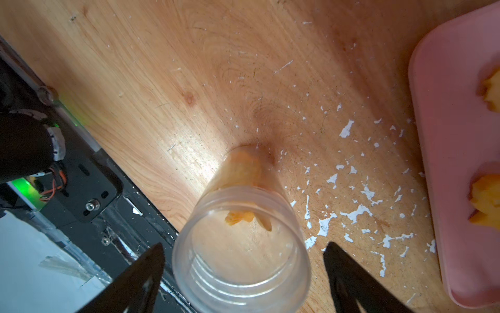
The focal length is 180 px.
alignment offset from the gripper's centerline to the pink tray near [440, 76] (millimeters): 194 to the right; 73 up
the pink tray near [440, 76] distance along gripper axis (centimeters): 12.6
